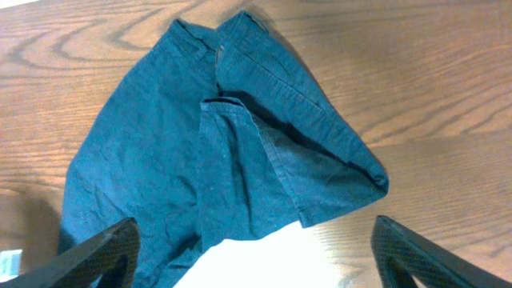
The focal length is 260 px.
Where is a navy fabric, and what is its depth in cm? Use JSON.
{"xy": [222, 155], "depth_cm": 40.9}
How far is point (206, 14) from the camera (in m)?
0.440
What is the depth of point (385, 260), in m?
0.084
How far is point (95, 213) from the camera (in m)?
0.438
